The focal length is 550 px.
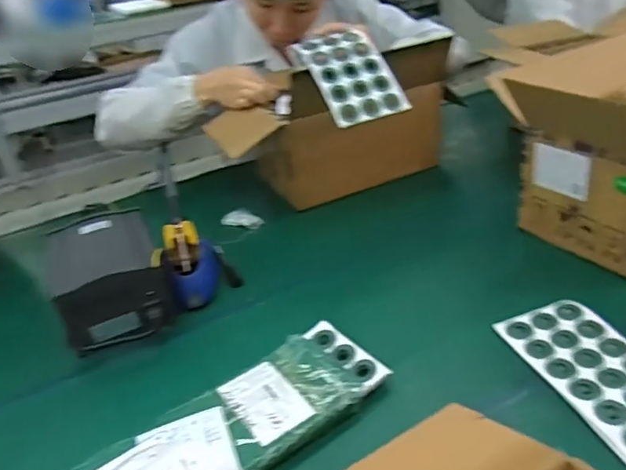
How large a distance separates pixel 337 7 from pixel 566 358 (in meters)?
0.865

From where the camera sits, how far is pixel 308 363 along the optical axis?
582mm

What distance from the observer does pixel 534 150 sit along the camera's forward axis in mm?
717

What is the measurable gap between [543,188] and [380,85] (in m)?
0.268

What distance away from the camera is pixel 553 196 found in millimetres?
723

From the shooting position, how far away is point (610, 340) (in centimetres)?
58.5

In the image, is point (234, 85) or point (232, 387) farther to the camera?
point (234, 85)

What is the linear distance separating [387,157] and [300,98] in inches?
8.30

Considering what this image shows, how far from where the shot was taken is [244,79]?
0.923 m

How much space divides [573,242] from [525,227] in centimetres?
7.9

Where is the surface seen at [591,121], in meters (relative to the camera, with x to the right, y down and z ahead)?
(0.319, -0.130, 0.618)

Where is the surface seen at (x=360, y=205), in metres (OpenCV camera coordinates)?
(0.085, -0.053, 0.972)

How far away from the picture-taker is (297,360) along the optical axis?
0.585 meters

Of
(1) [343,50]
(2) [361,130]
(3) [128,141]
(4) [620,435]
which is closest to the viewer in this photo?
(4) [620,435]

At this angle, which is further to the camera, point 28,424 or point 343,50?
point 343,50

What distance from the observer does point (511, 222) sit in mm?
829

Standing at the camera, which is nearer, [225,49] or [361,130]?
[361,130]

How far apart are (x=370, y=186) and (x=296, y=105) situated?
0.223m

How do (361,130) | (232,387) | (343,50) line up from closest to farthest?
(232,387) < (343,50) < (361,130)

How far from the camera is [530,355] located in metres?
0.584

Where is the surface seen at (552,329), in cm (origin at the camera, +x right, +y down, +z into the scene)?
(27.3, 10.8, 61.4)

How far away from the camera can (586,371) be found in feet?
1.797

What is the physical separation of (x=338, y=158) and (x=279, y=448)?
1.762 feet
